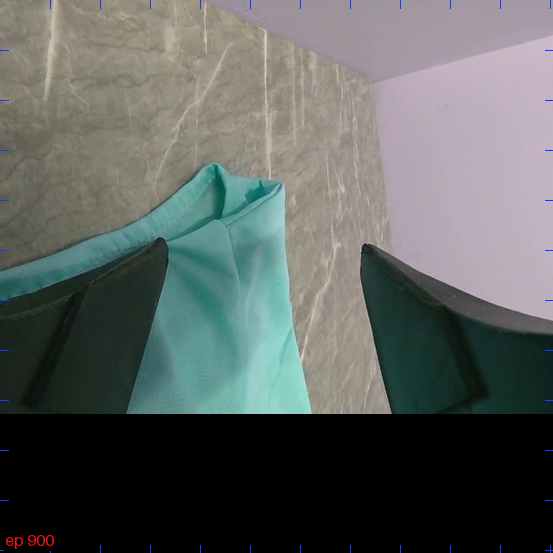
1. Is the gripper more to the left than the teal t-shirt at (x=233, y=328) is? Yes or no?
No
